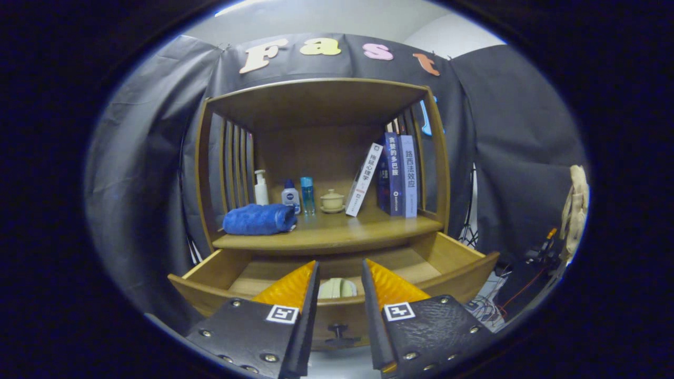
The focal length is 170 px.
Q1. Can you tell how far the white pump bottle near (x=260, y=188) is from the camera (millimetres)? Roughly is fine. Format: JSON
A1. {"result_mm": 540}

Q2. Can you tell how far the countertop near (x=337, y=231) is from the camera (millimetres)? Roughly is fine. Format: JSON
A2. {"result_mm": 375}

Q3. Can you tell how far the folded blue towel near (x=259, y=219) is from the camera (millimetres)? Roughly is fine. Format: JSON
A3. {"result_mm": 355}

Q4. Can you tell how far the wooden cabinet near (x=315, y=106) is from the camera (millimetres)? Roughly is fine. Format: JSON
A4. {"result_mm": 423}

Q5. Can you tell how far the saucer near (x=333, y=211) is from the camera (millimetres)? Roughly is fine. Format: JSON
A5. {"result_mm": 557}

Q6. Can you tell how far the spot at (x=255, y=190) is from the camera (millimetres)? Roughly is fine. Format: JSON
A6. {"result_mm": 563}

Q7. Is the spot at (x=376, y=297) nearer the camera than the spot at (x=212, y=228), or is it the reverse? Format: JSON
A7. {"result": "spot at (x=376, y=297)"}

